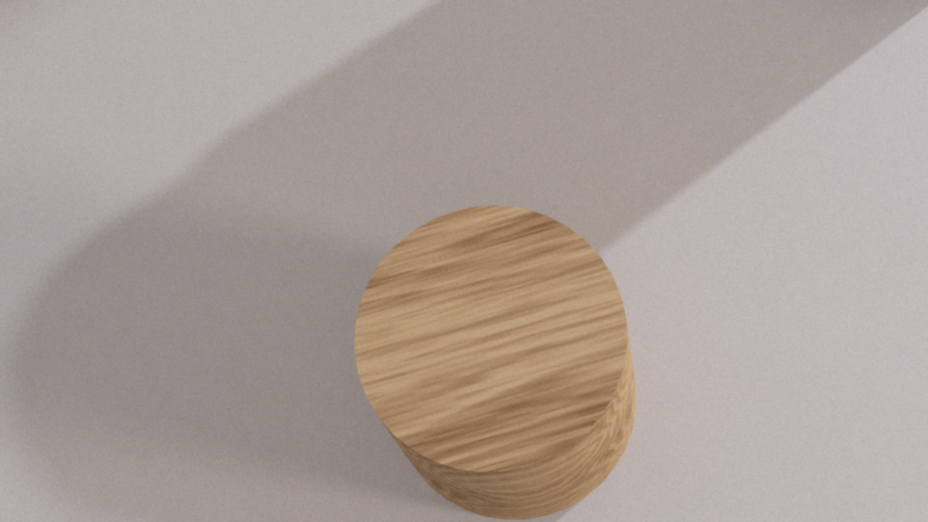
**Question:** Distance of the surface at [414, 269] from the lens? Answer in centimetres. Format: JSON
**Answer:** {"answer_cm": 40.4}

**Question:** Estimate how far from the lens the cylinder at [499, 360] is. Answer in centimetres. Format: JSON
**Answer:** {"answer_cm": 39.7}

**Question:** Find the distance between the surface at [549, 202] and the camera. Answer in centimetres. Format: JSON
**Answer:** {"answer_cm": 46.2}

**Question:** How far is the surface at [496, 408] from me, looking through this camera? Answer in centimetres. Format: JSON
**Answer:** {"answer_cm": 39.5}

